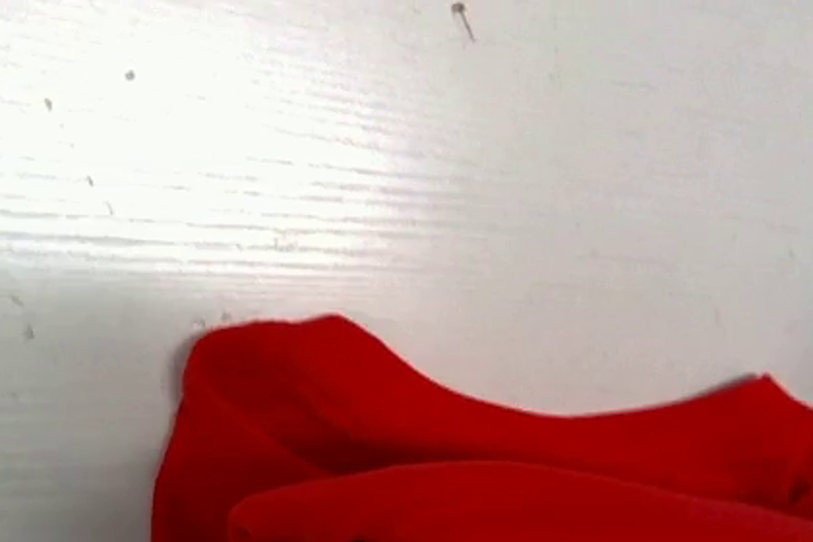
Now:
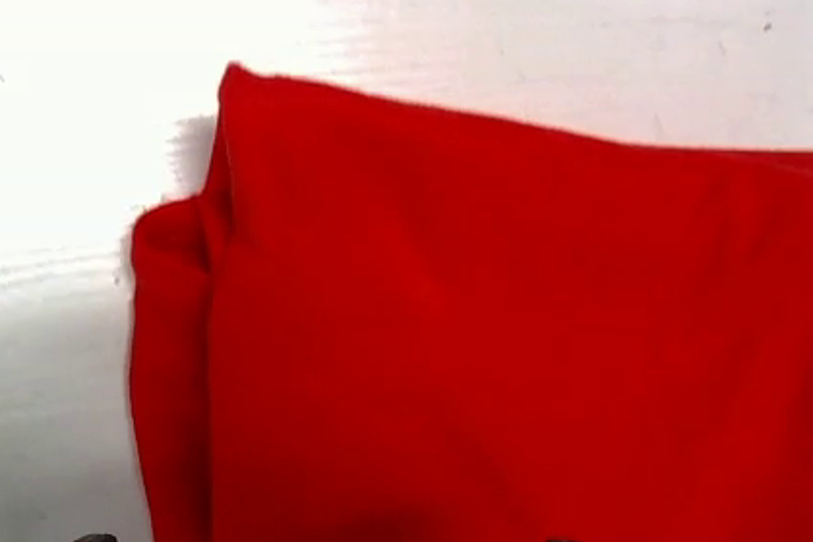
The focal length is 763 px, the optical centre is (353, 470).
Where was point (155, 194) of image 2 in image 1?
[216, 308]
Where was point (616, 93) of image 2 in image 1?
[681, 280]
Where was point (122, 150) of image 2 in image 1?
[192, 262]
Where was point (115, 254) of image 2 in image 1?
[164, 359]
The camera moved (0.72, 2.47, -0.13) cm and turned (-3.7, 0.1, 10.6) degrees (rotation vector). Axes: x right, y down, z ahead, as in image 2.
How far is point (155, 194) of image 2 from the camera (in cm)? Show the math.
Match in image 1: (216, 308)
Lens distortion: small
With the camera's turn undone = (216, 308) rotated by (3.7, -0.1, -10.6) degrees = (180, 285)
Parallax in y = 285 - 194 = 91 px
Pixels from centre = 285 - 470 = -185 px
Depth = (focal length * move down - pixels from centre * move ahead) / parallax = (763 * 2.47 - (-185) * (-0.13)) / 91 = (1884.61 - 24.05) / 91 = 1860.56 / 91 = 20.4 cm
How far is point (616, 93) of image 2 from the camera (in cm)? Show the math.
Match in image 1: (681, 280)
Lens distortion: small
With the camera's turn undone = (681, 280) rotated by (3.7, -0.1, -10.6) degrees = (640, 168)
Parallax in y = 168 - 93 = 75 px
Pixels from centre = 168 - 470 = -302 px
Depth = (focal length * move down - pixels from centre * move ahead) / parallax = (763 * 2.47 - (-302) * (-0.13)) / 75 = (1884.61 - 39.26) / 75 = 1845.35 / 75 = 24.6 cm
